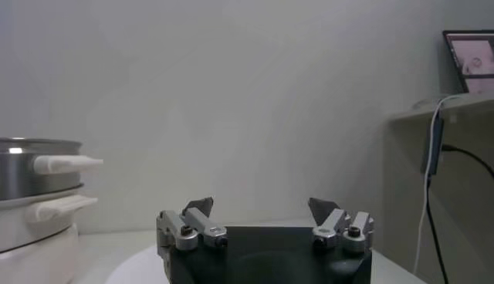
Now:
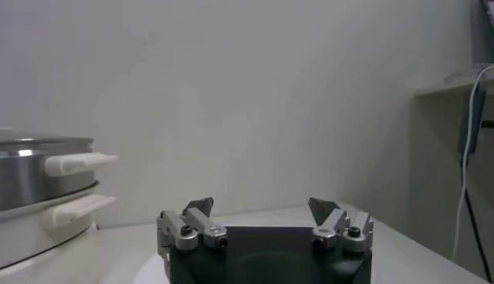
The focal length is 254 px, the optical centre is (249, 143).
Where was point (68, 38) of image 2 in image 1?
[64, 49]
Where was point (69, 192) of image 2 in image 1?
[54, 190]
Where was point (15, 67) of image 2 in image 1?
[9, 73]
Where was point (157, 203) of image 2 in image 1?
[139, 211]
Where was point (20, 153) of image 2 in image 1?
[10, 150]
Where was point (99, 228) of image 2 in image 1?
[79, 233]
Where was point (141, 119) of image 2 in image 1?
[129, 128]
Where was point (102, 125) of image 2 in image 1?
[90, 132]
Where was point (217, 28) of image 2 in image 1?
[207, 48]
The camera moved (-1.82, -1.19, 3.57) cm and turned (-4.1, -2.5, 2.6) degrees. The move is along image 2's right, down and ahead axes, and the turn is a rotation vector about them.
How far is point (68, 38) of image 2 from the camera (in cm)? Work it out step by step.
Match in image 1: (64, 49)
Lens distortion: small
Without the rotation = (64, 49) rotated by (4.1, 2.5, -2.6) degrees = (71, 39)
Disparity in x = 71 − 68 = 3 px, too small to triangulate
Estimated depth ≈ 62.2 cm
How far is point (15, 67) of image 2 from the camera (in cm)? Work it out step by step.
Match in image 1: (9, 73)
Lens distortion: small
Without the rotation = (9, 73) rotated by (4.1, 2.5, -2.6) degrees = (21, 67)
Disparity in x = 21 − 15 = 6 px, too small to triangulate
Estimated depth ≈ 61.8 cm
